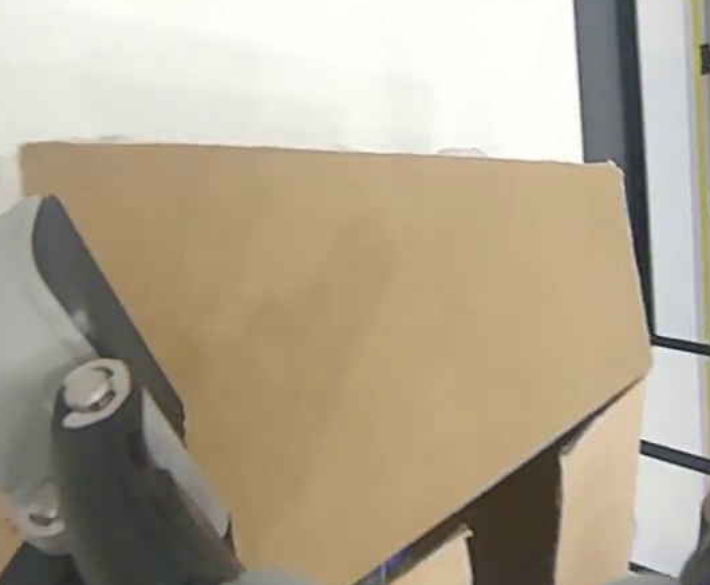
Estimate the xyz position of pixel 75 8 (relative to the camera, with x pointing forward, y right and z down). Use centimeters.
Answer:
(25.9, -11.2, -11.3)

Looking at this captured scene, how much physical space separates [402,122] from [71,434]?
1.137ft

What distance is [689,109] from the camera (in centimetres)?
256.3

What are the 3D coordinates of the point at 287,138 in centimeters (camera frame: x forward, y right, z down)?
(34.3, -3.6, -8.2)

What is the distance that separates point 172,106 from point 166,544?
25.2 centimetres

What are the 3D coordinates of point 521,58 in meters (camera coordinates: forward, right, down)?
(0.489, 0.133, -0.188)

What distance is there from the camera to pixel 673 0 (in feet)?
7.678

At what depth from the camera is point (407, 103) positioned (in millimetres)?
403

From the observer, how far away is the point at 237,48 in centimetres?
31.3

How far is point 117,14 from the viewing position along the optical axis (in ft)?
0.888

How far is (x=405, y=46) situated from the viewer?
39.3cm

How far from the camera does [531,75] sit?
501mm

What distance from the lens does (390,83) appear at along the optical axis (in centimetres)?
39.0

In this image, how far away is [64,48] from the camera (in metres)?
0.260
